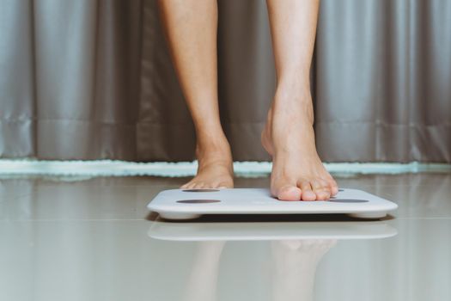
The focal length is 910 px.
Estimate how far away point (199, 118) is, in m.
1.481
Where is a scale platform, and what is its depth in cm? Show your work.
Pixel: (264, 204)
Endpoints: (150, 202), (396, 205)
Apparent size = sqrt((396 - 150)^2 + (205 - 202)^2) = 246 px
Physical size: about 29.5 cm
Distance from the camera = focal length * physical size / apparent size = 910 * 29.5 / 246 = 109.1 cm
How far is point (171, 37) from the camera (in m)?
1.464
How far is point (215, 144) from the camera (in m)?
1.467
